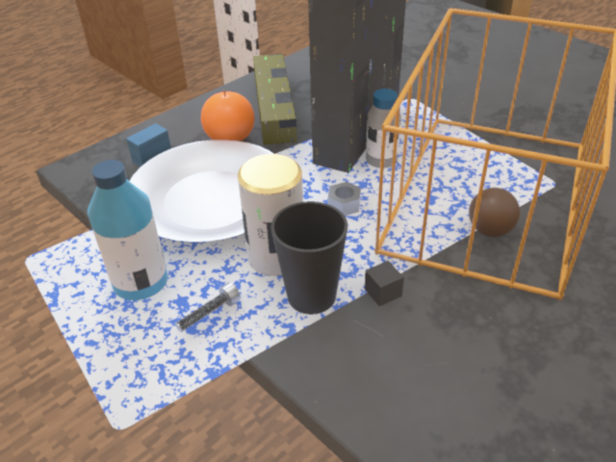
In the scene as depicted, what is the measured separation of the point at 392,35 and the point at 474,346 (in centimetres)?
44.0

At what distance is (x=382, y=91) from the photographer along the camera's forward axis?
803 millimetres

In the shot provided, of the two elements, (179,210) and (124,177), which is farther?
(179,210)

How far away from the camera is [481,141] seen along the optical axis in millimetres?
888

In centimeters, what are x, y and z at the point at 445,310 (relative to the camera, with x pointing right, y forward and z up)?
(14.2, 65.7, -8.2)

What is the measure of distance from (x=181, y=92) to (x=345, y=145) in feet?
5.915

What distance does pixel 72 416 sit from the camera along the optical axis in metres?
1.405

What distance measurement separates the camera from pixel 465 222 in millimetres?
759

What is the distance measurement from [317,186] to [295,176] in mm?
189

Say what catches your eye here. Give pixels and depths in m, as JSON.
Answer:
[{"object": "nut", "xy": [345, 197], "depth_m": 0.797}, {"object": "bottle", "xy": [374, 129], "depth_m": 0.811}]

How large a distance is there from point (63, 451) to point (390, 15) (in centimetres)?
110.3

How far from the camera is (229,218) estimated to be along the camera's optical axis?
0.771 metres

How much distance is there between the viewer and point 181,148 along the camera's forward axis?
2.799ft

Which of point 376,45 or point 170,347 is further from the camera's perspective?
point 376,45

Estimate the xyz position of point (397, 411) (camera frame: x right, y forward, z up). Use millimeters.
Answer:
(81, 570, -162)

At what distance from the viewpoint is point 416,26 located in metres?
1.177

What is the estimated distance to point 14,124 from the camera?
2.333 m

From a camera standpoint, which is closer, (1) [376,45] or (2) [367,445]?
(2) [367,445]
